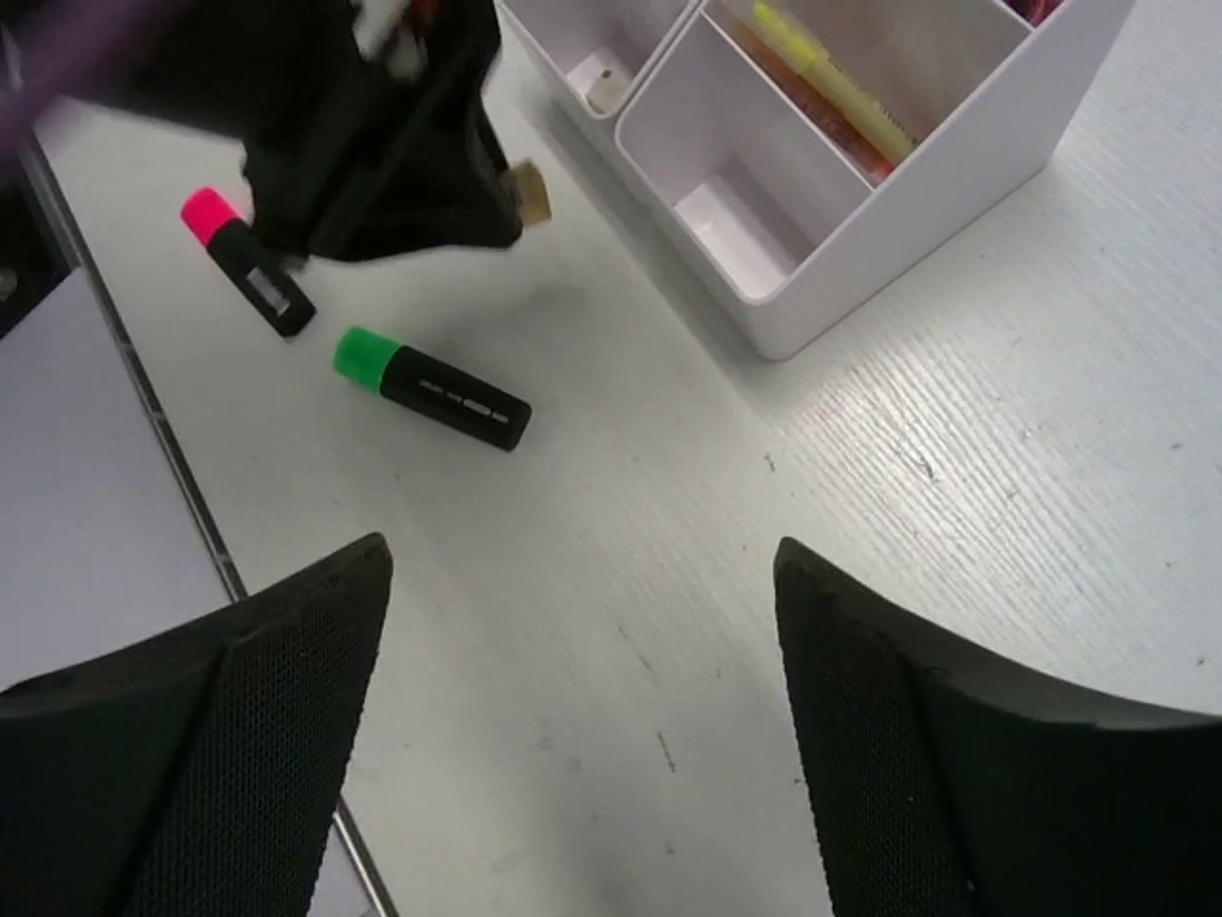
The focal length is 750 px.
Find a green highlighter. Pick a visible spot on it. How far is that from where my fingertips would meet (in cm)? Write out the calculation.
Where the fingertips would meet: at (579, 553), depth ≈ 14.9 cm
Green highlighter: at (430, 390), depth ≈ 34.9 cm
Forward = object depth - fingertip depth = 34.9 - 14.9 = 20.0 cm
Right of the fingertips ≈ -7.8 cm
Down from the fingertips ≈ -5.3 cm
Distance = √(forward² + right² + down²) = √(20.0² + (-7.8)² + (-5.3)²) = 22.1 cm
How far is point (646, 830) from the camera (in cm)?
30.3
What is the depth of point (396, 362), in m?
0.355
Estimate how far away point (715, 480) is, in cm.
31.8
